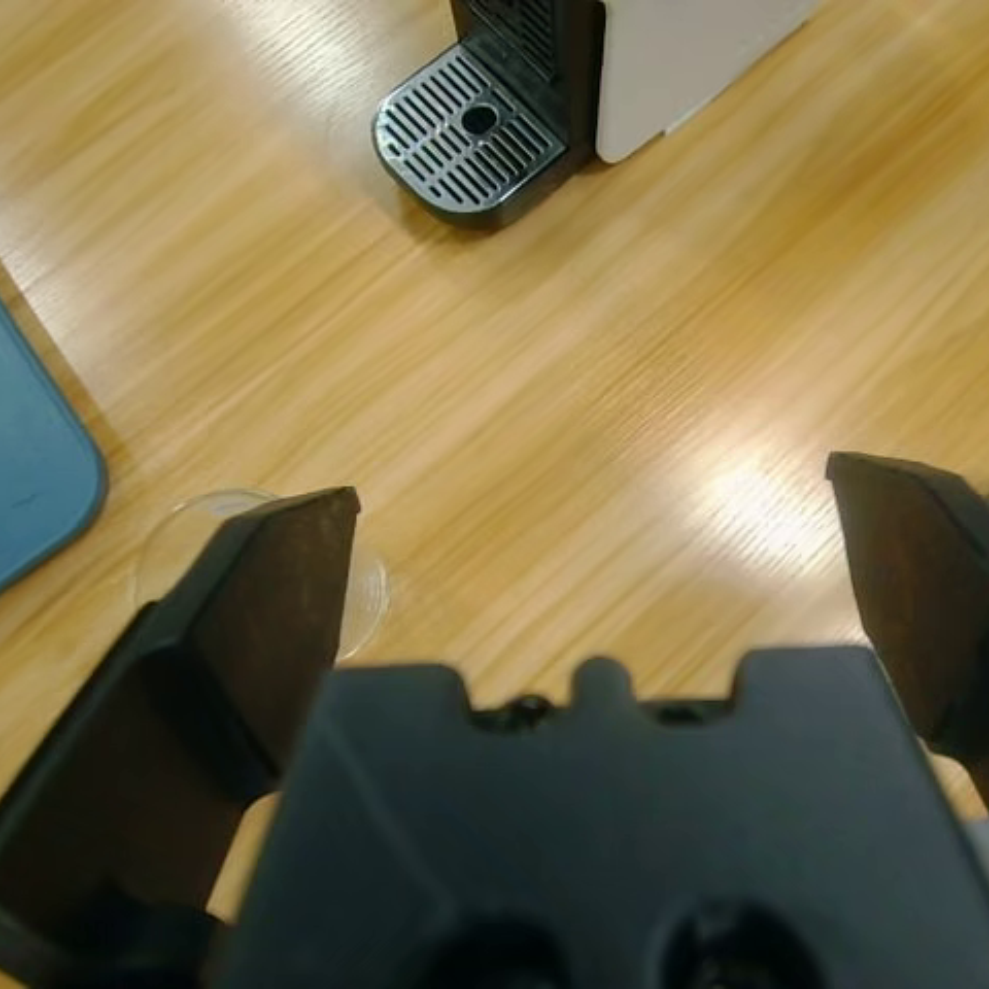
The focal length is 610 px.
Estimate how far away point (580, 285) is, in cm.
33.0
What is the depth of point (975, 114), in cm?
36.0
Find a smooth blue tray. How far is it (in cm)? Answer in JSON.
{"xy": [5, 458], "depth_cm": 29.6}
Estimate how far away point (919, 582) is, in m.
0.09
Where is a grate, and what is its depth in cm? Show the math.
Position in the image: (458, 139)
Edges: (403, 82), (514, 193)
Apparent span = sqrt((514 - 403)**2 + (193 - 82)**2) = 157 px
Actual span ~ 8.2 cm
Distance from the camera = focal length * actual span / apparent span = 610 * 8.2 / 157 = 31.9 cm
